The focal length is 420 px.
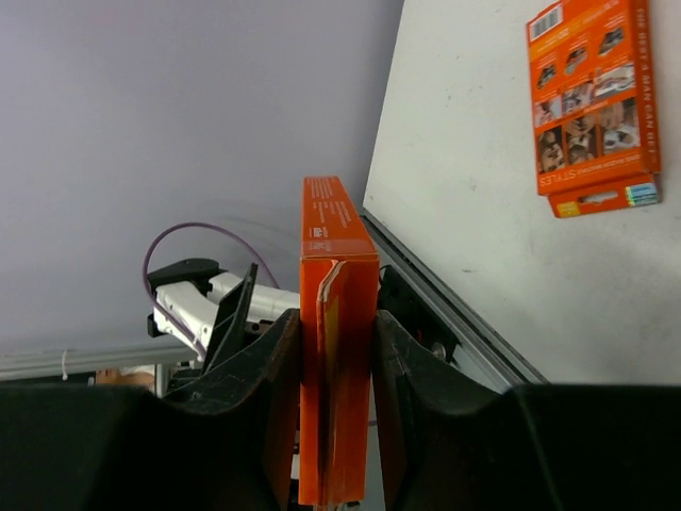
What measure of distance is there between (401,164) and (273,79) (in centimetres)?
25.4

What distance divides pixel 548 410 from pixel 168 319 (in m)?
0.581

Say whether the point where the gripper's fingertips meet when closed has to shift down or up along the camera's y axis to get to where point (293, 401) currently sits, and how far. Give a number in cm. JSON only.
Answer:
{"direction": "down", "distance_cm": 2.7}

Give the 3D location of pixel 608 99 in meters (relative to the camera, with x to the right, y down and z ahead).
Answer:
(0.220, -0.126, 0.338)

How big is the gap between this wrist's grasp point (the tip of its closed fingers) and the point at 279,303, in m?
0.448

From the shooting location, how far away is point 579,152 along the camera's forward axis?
14.26 inches

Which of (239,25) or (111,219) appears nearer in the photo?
(239,25)

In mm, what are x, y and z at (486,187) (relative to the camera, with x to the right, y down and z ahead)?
(178, -79, 502)

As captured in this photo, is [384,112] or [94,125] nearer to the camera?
[94,125]

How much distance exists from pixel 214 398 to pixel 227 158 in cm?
70.5

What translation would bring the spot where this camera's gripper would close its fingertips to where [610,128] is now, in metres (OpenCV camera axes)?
(0.224, -0.121, 0.187)

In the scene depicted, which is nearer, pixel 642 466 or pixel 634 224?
pixel 642 466

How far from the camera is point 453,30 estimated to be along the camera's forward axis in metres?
0.550

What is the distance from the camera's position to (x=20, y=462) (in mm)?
30

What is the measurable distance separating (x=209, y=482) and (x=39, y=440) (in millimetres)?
31

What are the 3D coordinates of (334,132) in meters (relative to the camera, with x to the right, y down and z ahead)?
(-0.007, -0.224, 0.771)

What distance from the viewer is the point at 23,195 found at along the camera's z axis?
2.080 feet

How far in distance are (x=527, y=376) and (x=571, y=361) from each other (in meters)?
0.068

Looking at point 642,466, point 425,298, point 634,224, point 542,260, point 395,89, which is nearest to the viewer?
point 642,466

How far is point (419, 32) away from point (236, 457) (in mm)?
678

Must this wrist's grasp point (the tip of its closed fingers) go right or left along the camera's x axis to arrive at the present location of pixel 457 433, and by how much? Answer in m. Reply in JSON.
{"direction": "right", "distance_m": 0.016}

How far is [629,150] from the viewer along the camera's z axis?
0.323 m

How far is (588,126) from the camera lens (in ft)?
1.160

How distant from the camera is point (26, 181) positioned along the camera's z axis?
627 millimetres

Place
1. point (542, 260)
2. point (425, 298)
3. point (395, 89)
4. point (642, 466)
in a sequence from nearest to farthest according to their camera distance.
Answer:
1. point (642, 466)
2. point (542, 260)
3. point (425, 298)
4. point (395, 89)

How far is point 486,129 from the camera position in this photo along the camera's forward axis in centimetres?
50.0

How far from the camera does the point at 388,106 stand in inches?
28.07
